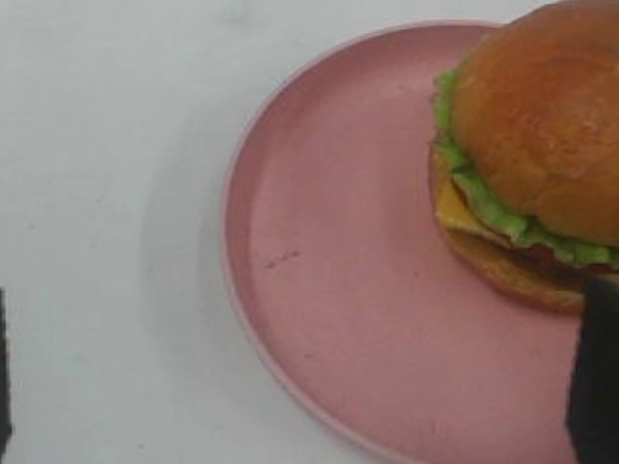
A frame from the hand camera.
**How far away from the viewer does the point at [364, 116] sit in cm?**
Approximately 44.4 cm

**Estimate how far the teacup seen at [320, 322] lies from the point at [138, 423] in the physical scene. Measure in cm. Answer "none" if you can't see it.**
none

**From where this photo was taken, how far away is the round pink plate seen at [348, 260] in cm? Answer "none" if you can't see it.**
Approximately 40.9 cm

**What depth does the camera see the point at [303, 207] at in cm?**
Approximately 42.1 cm

**Find the burger and give the pixel. Answer "none" if you can't see it.**
[594, 150]

